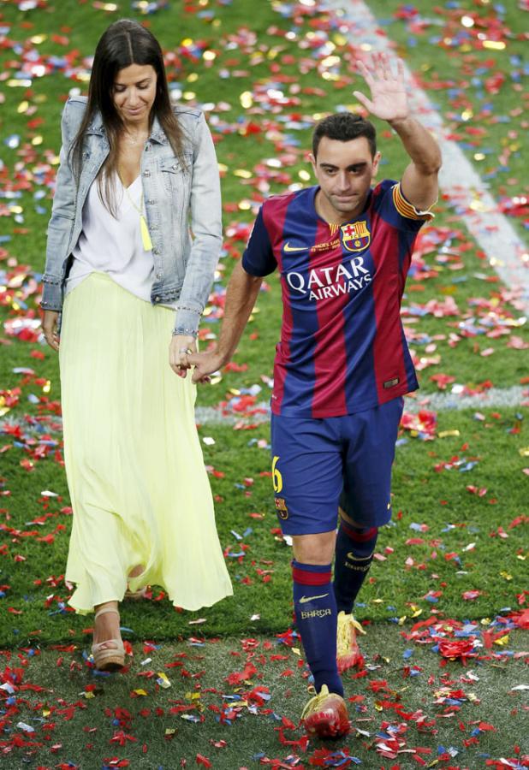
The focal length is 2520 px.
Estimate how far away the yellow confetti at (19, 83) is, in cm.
2275.0
